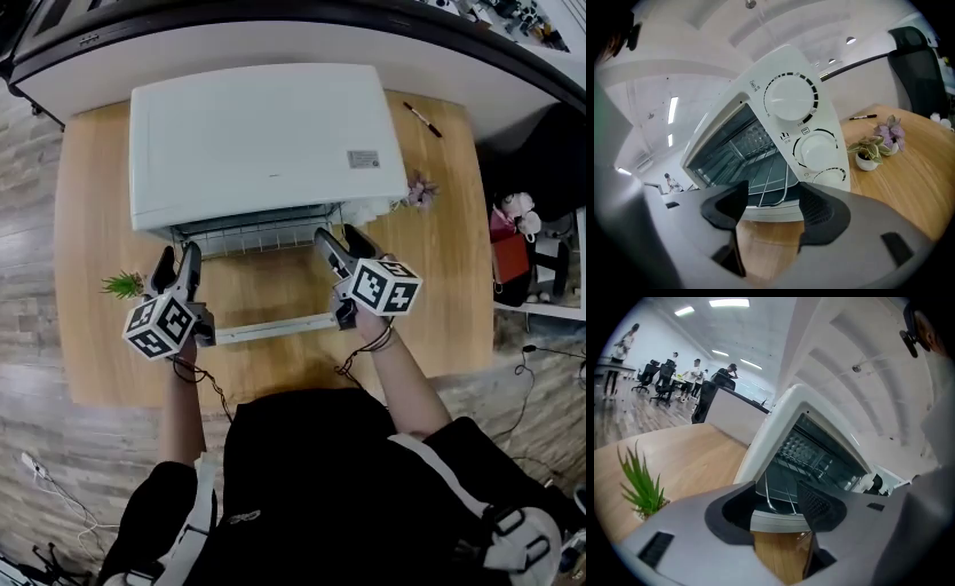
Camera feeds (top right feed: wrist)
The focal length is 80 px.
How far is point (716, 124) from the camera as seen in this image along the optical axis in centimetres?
10.7

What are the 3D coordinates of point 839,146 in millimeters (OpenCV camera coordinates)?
(78, 7, 86)

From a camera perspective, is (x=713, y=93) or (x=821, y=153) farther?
(x=713, y=93)

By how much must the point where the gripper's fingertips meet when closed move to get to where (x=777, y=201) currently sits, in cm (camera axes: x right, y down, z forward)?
(1.5, 10.0, 8.1)

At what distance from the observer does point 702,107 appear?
3213 millimetres

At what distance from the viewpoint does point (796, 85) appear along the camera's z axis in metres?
0.066

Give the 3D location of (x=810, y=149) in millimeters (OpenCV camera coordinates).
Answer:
(39, 9, 87)

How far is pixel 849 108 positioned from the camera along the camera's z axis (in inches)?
13.88

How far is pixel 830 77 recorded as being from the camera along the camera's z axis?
319 mm

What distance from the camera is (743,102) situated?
92 millimetres

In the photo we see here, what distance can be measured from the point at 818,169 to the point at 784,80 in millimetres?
101

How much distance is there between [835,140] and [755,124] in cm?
32.0

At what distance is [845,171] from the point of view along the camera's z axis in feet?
0.323

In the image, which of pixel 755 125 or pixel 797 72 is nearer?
pixel 797 72

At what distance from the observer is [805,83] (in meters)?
0.064

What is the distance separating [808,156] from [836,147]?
3.5 cm

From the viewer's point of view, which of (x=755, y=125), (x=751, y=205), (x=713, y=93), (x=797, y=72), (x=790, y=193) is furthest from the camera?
(x=713, y=93)

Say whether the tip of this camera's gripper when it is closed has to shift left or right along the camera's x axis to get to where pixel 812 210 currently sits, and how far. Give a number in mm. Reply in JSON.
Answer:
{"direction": "right", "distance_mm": 43}

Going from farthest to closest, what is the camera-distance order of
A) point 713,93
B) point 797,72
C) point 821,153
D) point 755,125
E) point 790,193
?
point 713,93
point 755,125
point 790,193
point 821,153
point 797,72

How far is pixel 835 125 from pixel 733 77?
218.4 cm

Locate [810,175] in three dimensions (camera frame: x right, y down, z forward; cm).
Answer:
(5.1, 4.8, 10.9)

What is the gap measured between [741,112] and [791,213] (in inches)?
8.46

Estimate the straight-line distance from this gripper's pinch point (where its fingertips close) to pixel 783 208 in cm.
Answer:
12.2

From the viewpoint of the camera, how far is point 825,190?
0.209 feet

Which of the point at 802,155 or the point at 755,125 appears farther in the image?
the point at 755,125

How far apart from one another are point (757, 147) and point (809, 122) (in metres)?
0.347

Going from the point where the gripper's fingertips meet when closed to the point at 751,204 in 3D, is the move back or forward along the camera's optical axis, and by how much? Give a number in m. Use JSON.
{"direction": "forward", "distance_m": 0.110}
